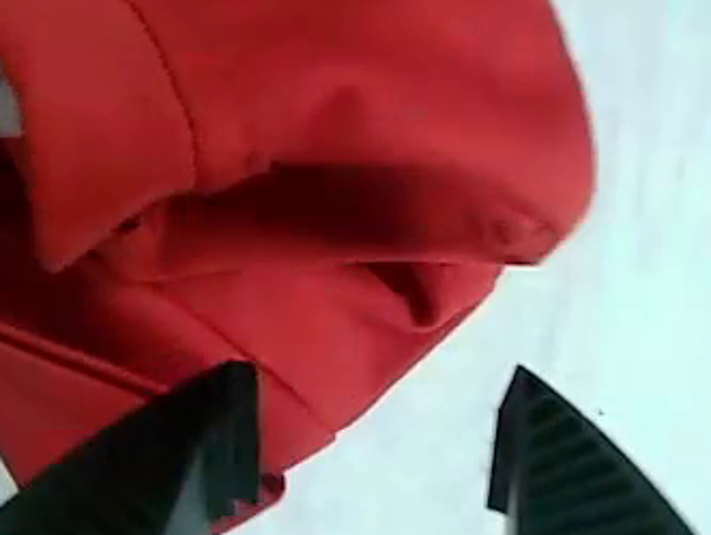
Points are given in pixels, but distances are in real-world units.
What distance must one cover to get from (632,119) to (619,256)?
2.4 cm

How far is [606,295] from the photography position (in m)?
0.178

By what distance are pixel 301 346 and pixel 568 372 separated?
2.00 inches

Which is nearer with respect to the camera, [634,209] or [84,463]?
[84,463]

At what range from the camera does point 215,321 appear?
16.2 centimetres

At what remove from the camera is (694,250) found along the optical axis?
177 millimetres

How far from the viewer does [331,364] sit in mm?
167

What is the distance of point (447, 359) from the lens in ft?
0.584

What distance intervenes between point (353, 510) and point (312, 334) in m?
0.040

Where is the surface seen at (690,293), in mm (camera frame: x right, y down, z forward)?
(61, 5, 179)

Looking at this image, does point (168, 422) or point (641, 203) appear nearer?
point (168, 422)

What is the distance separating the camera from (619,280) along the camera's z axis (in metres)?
0.177

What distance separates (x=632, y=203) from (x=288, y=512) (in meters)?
0.085

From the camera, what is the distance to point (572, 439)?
11.5 centimetres

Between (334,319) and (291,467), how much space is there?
3.1 centimetres

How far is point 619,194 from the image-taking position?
0.570 feet

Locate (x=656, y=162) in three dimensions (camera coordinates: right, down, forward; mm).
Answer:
(53, -19, 173)

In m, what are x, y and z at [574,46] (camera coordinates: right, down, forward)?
(0.037, -0.038, 0.168)

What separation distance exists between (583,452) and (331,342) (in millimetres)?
62

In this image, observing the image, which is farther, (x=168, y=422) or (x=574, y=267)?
(x=574, y=267)

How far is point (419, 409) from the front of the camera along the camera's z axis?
18.0cm
